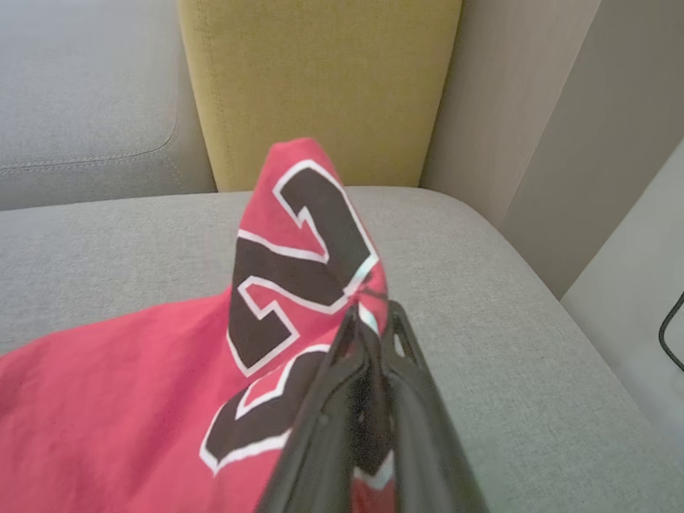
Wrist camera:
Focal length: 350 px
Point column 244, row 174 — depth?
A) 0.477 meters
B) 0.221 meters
A)
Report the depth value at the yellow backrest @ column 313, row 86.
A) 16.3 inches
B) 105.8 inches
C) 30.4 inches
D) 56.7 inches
A)
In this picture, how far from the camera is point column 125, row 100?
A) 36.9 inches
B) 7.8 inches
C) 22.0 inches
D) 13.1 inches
C)
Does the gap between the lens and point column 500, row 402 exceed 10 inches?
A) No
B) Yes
A)
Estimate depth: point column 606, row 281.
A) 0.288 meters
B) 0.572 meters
B)
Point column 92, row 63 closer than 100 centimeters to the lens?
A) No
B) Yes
B)
